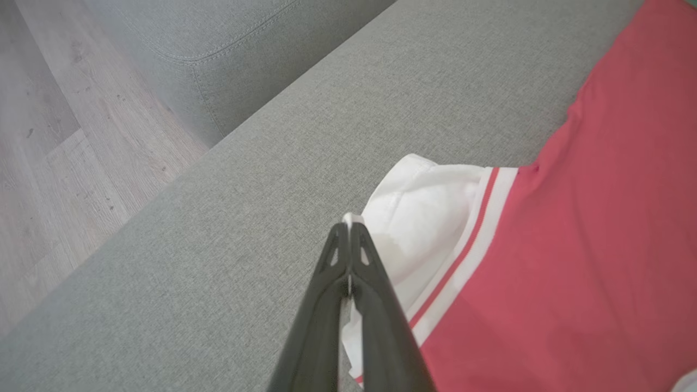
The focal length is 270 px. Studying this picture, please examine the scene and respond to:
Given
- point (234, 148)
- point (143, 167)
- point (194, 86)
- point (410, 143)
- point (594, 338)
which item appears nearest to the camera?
point (594, 338)

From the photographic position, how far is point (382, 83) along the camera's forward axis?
0.226 metres

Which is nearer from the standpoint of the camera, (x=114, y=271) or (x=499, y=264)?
(x=499, y=264)

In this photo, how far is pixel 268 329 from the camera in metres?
0.163

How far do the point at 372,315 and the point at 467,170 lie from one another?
12.4 cm

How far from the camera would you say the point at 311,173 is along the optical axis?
0.200m

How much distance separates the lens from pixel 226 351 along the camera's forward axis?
0.532ft

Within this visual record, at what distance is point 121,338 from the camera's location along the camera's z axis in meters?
0.177

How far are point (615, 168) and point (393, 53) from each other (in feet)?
0.628

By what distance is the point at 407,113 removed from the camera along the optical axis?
208 millimetres

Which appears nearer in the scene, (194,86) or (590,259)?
(590,259)

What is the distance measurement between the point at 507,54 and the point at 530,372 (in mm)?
232

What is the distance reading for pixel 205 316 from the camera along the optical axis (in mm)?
172

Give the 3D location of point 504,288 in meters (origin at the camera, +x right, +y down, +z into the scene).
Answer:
(0.089, 0.046, 0.149)

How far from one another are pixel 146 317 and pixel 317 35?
392mm

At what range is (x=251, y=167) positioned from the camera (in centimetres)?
21.5

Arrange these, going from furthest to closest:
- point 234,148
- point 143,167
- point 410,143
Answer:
1. point 143,167
2. point 234,148
3. point 410,143

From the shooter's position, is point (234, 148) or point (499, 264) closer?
point (499, 264)

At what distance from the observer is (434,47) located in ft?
0.762

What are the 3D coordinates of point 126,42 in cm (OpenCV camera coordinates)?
(-35.1, -26.1, 40.1)

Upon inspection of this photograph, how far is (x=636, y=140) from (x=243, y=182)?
11.22 inches

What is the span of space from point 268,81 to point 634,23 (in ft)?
1.283

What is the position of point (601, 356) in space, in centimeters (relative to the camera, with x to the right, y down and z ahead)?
(13.7, 8.1, 13.5)
